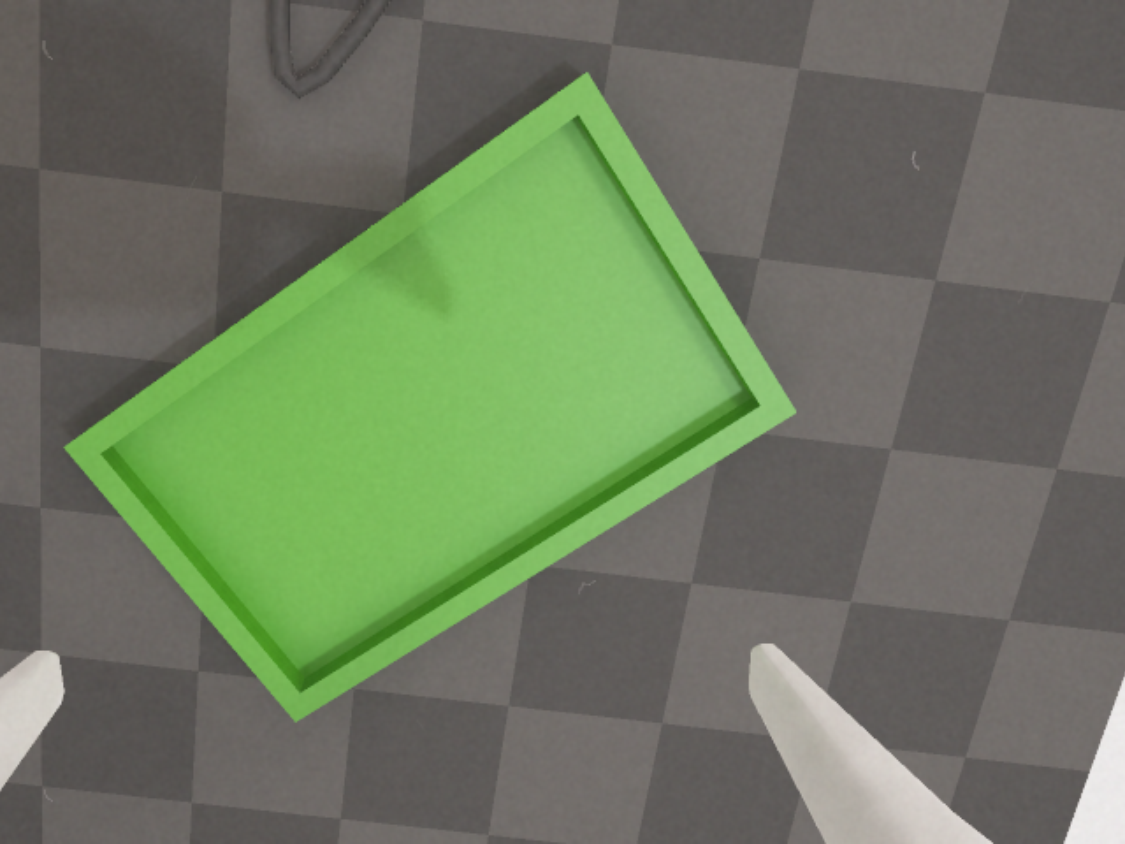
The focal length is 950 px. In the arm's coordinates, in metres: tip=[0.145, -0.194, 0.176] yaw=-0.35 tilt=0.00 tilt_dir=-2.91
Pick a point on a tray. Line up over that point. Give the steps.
Tray: at (438, 407)
Going straight down, the gripper lands at: (433, 428)
Gap right in the image: about 0.001 m
Gap up in the image: about 0.006 m
Image right, in the arm's axes = (cos(yaw), sin(yaw)) = (cos(-0.35), sin(-0.35)) = (0.939, -0.343)
Image up, in the arm's axes = (-sin(yaw), cos(yaw)) = (0.343, 0.939)
Move = gap right * image right + gap up * image up = 0.001 * (0.939, -0.343) + 0.006 * (0.343, 0.939) = (0.003, 0.005) m
Target = tip + move = (0.145, -0.194) + (0.003, 0.005) = (0.148, -0.189) m
Length of the move = sqrt(0.003^2 + 0.005^2) = 0.006 m
Lined up already (within 0.02 m)? 0.006 < 0.02, so yes
